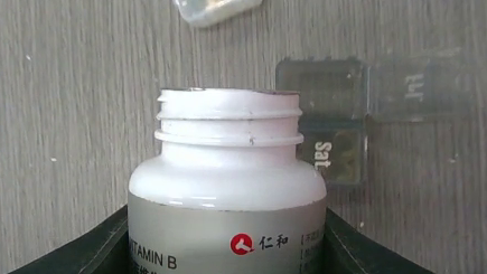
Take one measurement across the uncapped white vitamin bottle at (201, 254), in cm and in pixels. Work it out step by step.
Physical size ≈ 4.6 cm
Opposite edges: (130, 254), (321, 254)
Size in pixels = 321 − 130 = 191 px
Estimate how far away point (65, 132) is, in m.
0.23
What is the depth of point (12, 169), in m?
0.23
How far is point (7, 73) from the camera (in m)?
0.23
